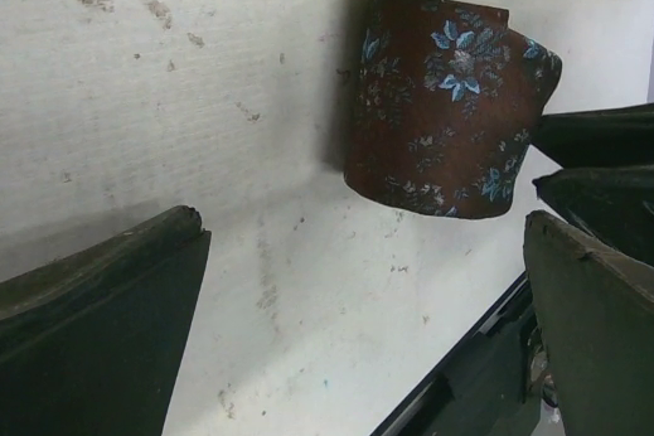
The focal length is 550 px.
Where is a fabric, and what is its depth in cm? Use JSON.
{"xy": [459, 77], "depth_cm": 17.6}
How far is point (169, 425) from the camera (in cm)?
17.1
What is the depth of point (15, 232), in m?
0.127
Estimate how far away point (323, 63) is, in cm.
19.9
